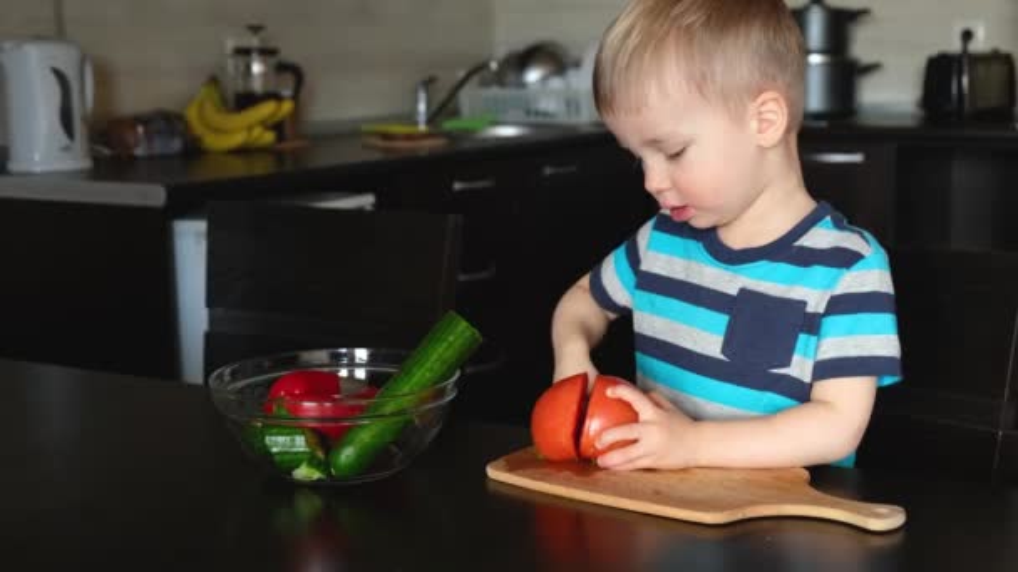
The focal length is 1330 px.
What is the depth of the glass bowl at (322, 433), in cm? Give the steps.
Opposite edges: (210, 395), (456, 395)
Real span: about 18.1 cm
Apparent span = 456 - 210 = 246 px
Distance = focal length * real span / apparent span = 1330 * 18.1 / 246 = 97.9 cm
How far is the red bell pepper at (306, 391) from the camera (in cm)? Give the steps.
Opposite edges: (265, 403), (340, 381)
Real span: about 6.1 cm
Apparent span = sqrt((340 - 265)^2 + (403 - 381)^2) = 78 px
Distance = focal length * real span / apparent span = 1330 * 6.1 / 78 = 104.0 cm
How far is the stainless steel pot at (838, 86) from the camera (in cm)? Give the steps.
Opposite edges: (806, 66), (881, 66)
Real span: about 21.2 cm
Apparent span = 881 - 806 = 75 px
Distance = focal length * real span / apparent span = 1330 * 21.2 / 75 = 375.9 cm
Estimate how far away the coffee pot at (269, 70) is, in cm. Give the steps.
Opposite edges: (248, 23), (248, 106)
Real span: about 20.1 cm
Apparent span = 106 - 23 = 83 px
Distance = focal length * real span / apparent span = 1330 * 20.1 / 83 = 322.1 cm
